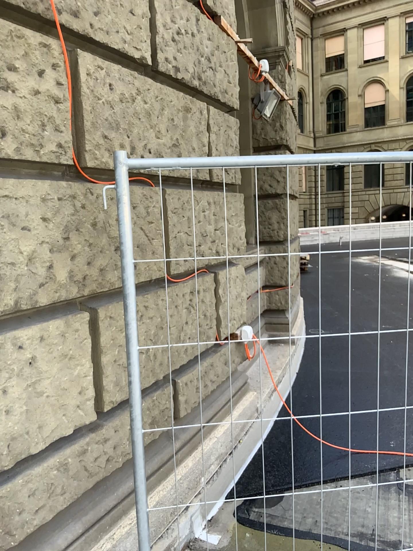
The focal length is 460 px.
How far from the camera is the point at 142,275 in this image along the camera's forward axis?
7.27ft

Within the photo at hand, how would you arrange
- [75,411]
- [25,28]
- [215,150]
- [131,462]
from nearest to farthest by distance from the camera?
[25,28]
[75,411]
[131,462]
[215,150]

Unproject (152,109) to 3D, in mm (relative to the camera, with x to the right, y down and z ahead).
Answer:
(-266, -799, 2244)

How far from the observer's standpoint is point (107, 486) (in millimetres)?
2039

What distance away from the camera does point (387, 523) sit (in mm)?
2529

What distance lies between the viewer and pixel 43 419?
5.40ft

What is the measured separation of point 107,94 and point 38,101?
39 centimetres

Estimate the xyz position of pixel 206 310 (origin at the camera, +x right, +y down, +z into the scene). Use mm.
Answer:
(-5, 220, 2809)

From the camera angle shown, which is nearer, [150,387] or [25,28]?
[25,28]

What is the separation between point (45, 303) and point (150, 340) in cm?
69

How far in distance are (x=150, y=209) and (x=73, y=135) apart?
22.8 inches

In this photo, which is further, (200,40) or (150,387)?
(200,40)

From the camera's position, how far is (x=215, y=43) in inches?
114

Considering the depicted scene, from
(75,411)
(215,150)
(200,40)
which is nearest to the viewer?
(75,411)

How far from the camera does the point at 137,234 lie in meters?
2.27

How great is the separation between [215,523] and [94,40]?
2.51 metres

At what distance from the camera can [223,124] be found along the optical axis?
3.06 metres

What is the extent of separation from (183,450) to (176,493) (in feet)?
0.88

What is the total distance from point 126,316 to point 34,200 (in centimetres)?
54

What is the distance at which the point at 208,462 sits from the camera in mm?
2740

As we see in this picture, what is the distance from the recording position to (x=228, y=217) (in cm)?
308

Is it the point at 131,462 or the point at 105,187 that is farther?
the point at 131,462

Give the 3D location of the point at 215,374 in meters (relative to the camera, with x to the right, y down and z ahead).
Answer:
(0.05, 0.65, 2.96)
